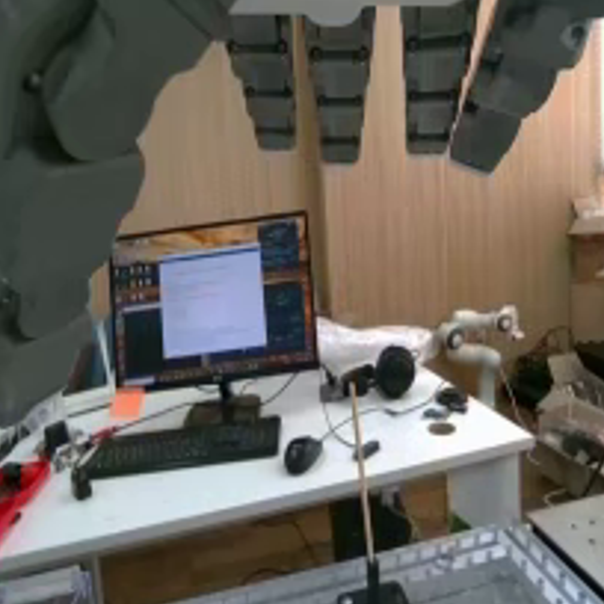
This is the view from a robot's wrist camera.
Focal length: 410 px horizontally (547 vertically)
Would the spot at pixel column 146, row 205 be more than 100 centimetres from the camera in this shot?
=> Yes.
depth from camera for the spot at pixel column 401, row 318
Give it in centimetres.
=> 269.8
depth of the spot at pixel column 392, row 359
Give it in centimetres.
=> 106.5
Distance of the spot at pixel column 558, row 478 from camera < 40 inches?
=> No.
